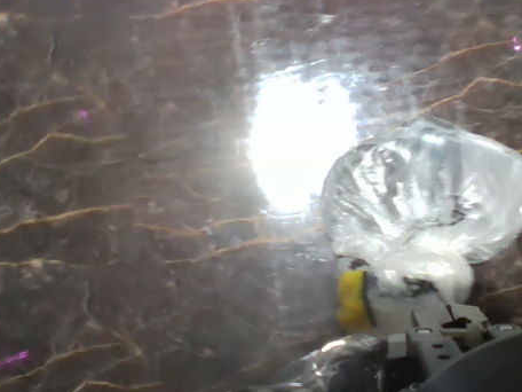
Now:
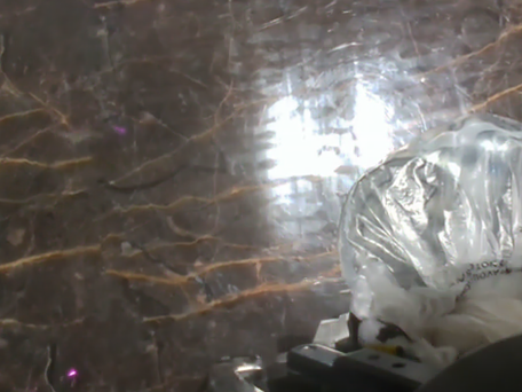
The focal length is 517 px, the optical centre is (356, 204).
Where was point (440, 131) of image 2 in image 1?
[396, 126]
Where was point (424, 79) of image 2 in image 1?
[385, 88]
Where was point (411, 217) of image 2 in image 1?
[374, 186]
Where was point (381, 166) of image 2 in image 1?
[354, 150]
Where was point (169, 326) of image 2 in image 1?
[186, 267]
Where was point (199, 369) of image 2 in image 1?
[209, 301]
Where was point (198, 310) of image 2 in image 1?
[209, 255]
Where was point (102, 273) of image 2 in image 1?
[132, 225]
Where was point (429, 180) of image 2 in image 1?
[388, 161]
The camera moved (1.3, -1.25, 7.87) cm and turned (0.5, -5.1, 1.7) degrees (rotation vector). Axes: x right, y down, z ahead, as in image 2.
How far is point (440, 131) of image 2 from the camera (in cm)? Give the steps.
Match in image 1: (396, 126)
Lens distortion: small
Corrected for the turn = (396, 126) rotated by (-0.5, 5.1, -1.7) degrees = (440, 128)
Shift in y = 128 - 131 = -3 px, too small to triangulate
Estimated depth ~ 21.2 cm
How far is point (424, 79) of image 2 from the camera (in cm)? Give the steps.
Match in image 1: (385, 88)
Lens distortion: small
Corrected for the turn = (385, 88) rotated by (-0.5, 5.1, -1.7) degrees = (428, 90)
Shift in y = 90 - 79 = 11 px
Pixels from centre = 90 - 204 = -114 px
Depth = (focal length * move down - pixels from centre * move ahead) / shift = (517 * (-1.25) - (-114) * 7.87) / 11 = (-646.25 - (-897.18)) / 11 = 250.93 / 11 = 22.8 cm
